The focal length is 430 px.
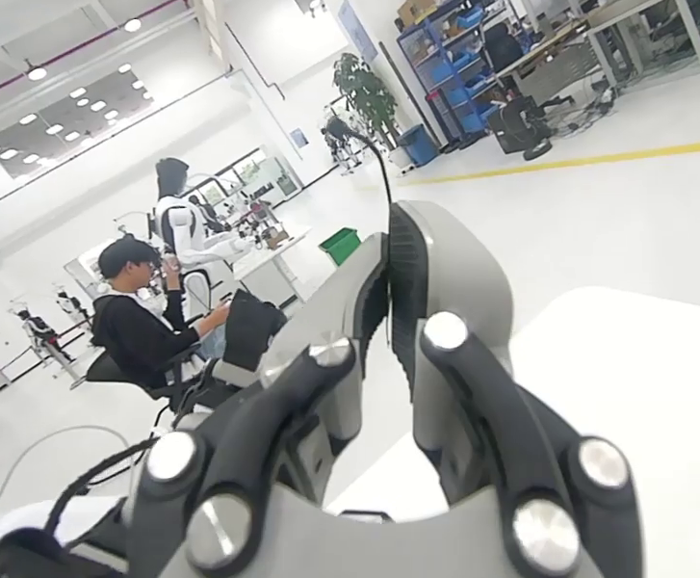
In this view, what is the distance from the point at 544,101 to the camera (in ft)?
11.71

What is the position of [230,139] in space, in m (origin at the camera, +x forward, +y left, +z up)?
(6.885, 1.917, 2.486)

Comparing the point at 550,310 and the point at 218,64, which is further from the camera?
the point at 218,64

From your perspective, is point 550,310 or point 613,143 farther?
point 613,143

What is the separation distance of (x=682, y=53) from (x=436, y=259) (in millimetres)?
4333

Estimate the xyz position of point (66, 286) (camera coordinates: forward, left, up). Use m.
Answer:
(6.640, 4.051, 0.114)

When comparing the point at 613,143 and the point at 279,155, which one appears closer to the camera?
the point at 613,143

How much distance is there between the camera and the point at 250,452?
0.07 m

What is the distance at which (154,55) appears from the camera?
6.55 metres

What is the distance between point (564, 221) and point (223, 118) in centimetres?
611.8

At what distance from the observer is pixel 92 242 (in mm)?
6620

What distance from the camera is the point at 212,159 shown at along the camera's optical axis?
6.86 metres

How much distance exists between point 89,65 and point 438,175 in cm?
556.1

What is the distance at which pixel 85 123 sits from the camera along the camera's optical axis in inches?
256.41

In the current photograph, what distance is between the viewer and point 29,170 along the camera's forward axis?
648.1 centimetres

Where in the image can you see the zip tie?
[386,179]

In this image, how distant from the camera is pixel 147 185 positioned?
21.918ft

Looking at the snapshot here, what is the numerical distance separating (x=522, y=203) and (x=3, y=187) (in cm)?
719.6
